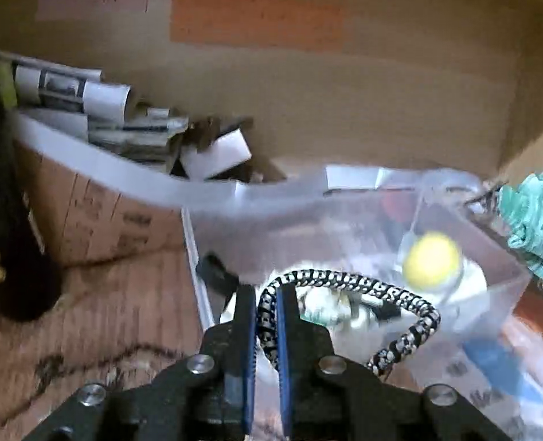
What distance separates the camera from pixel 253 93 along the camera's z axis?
0.408 meters

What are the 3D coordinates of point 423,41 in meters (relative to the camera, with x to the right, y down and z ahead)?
(0.204, -0.237, 0.393)

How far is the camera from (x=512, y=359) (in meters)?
0.241

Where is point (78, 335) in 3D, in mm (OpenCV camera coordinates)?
(-152, 92, 237)

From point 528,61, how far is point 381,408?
58.5cm

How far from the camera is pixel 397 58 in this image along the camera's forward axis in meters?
0.404

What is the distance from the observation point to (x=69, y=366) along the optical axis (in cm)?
21.1

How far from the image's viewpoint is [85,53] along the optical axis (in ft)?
1.125

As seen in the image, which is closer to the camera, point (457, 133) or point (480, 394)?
point (480, 394)

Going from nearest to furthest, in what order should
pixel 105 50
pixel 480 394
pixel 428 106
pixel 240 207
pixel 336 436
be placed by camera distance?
pixel 336 436 < pixel 480 394 < pixel 240 207 < pixel 105 50 < pixel 428 106

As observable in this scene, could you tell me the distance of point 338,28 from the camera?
377 millimetres

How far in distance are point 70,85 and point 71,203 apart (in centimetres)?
10.2

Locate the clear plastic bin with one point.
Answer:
(492, 295)

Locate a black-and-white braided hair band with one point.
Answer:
[360, 284]

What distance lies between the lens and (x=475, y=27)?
38.4 cm

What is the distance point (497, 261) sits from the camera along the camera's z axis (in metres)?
0.262

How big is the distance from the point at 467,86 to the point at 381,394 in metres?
0.509

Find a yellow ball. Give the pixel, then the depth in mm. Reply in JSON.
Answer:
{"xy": [432, 260], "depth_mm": 233}

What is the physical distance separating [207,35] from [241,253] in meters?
0.250
